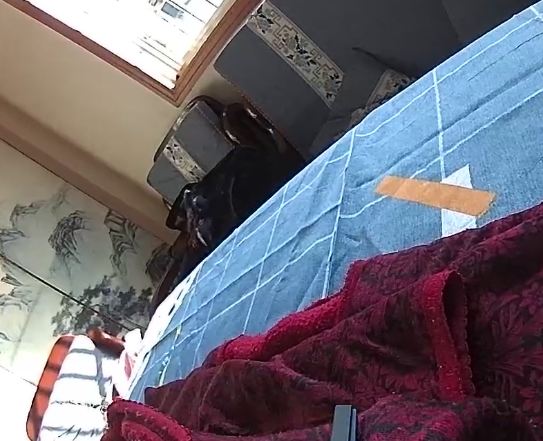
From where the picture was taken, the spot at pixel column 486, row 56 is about 32.2 centimetres away.
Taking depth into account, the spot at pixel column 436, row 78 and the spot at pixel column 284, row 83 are 100.5 centimetres apart.
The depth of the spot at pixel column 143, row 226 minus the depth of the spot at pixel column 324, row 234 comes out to 181.7 centimetres.
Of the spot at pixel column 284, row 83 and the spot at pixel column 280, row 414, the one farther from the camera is the spot at pixel column 284, row 83.
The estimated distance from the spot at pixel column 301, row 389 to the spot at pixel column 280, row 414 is 2.6 centimetres.
